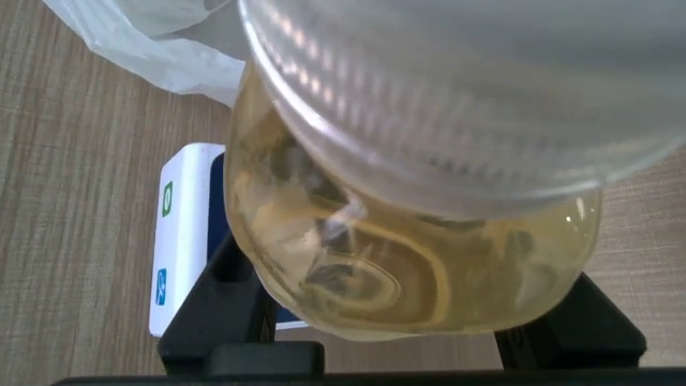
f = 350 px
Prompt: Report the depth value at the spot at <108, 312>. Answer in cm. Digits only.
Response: 17.5

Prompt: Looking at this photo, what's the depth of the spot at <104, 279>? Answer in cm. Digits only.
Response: 17.7

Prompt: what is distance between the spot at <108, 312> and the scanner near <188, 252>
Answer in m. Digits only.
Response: 0.066

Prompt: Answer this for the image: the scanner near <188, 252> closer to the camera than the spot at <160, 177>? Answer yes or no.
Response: Yes.

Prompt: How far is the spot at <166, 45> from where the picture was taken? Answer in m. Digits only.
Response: 0.159

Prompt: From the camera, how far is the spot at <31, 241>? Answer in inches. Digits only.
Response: 6.5

